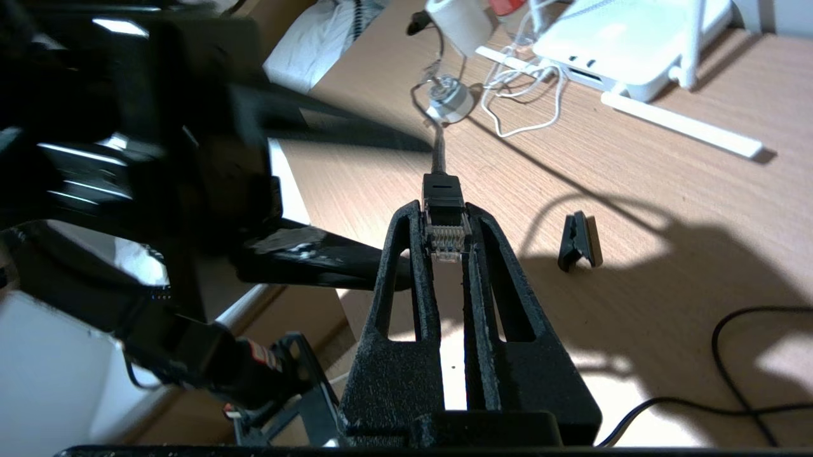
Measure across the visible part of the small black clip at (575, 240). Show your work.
True size ≈ 3.6 cm
Edge pixels: (560, 243), (598, 237)
Apparent size = √((598 − 560)² + (243 − 237)²) = 38 px
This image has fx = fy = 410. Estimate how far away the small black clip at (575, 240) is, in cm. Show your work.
Depth = focal length × true size ÷ apparent size = 410 × 3.6 ÷ 38 = 38.8 cm
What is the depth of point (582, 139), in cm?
46.8
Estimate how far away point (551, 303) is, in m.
0.40
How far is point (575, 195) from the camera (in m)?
0.44
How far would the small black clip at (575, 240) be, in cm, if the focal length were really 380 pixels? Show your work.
Depth = focal length × true size ÷ apparent size = 380 × 3.6 ÷ 38 = 36.0 cm
